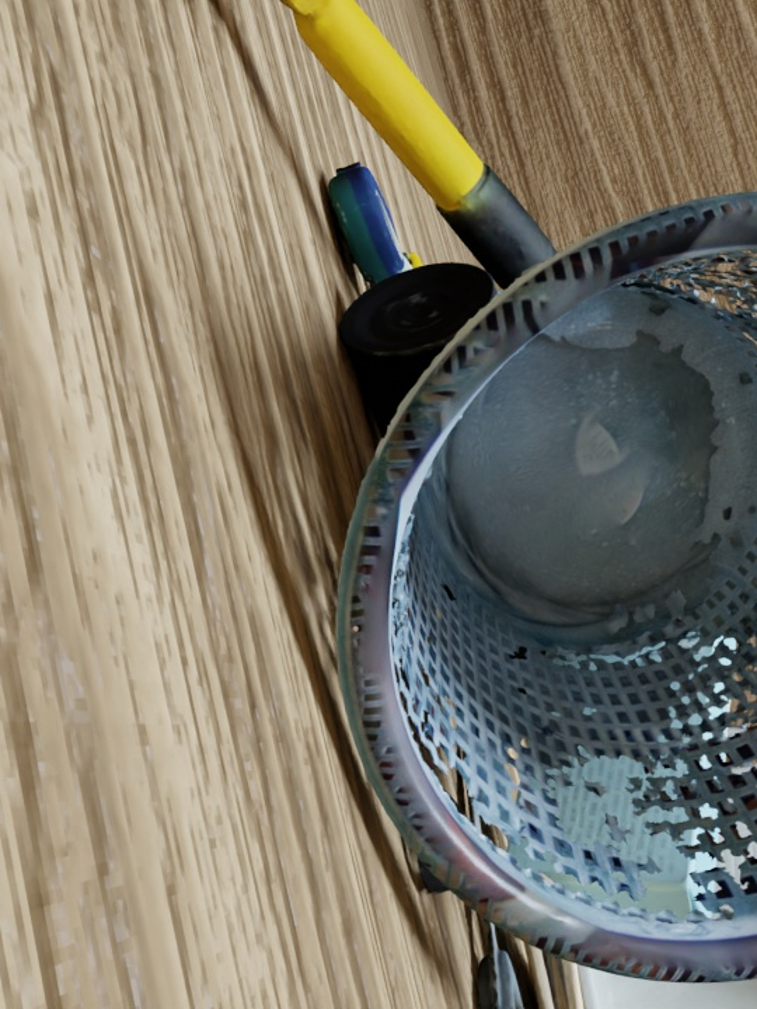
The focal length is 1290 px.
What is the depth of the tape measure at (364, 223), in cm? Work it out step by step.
Opposite edges: (342, 167), (386, 278)
True span: about 5.8 cm
Span in pixels = sqrt((386 - 342)^2 + (278 - 167)^2) = 119 px
Distance from the camera = focal length * true span / span in pixels = 1290 * 5.8 / 119 = 62.9 cm
